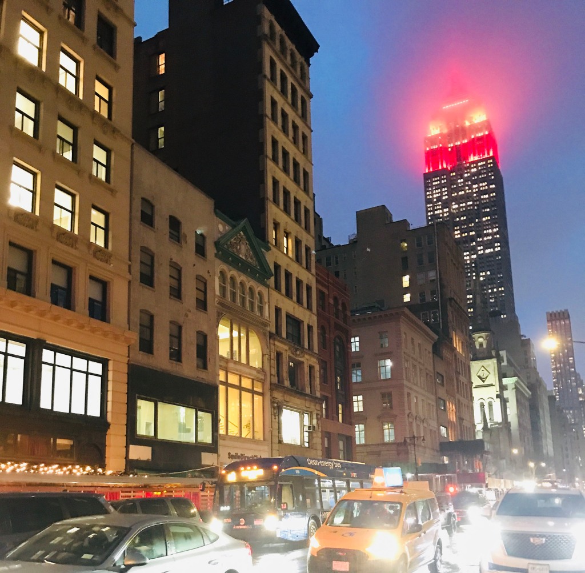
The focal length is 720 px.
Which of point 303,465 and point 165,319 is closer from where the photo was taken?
point 303,465

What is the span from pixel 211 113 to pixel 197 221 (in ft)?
52.1

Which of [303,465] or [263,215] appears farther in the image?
[263,215]

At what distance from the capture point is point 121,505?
17.5 meters

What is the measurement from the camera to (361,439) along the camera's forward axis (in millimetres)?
77625

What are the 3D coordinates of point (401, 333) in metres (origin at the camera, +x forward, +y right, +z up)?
(77.81, 11.76, -5.12)

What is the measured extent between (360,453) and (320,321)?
955 inches

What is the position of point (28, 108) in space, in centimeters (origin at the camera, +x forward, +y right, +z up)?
(2911, -1068, 718)

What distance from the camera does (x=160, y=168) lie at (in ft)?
125

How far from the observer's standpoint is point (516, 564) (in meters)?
13.8

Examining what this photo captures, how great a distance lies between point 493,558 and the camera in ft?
46.2

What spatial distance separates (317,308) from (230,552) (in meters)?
47.3

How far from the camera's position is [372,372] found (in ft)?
256

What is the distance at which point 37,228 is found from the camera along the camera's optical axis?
28078 mm

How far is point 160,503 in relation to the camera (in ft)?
60.4

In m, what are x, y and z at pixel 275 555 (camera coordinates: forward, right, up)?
(23.03, -0.56, -8.60)

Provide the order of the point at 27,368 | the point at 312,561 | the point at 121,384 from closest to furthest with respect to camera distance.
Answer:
the point at 312,561 < the point at 27,368 < the point at 121,384

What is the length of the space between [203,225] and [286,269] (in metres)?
12.0

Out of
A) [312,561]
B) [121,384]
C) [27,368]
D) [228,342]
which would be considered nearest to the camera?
[312,561]

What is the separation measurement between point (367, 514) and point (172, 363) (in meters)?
21.6

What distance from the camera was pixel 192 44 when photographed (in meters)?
55.9

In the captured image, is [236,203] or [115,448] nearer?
[115,448]

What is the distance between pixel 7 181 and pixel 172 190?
41.6ft
